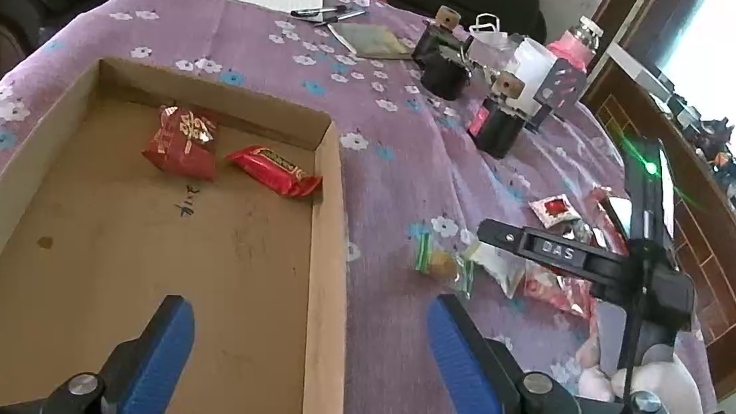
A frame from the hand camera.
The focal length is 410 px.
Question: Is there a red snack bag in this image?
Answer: yes

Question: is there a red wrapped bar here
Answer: yes

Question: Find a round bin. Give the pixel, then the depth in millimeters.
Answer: I can't answer that: there isn't a round bin in the photo.

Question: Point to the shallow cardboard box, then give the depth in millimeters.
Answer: [323, 289], 242 millimeters

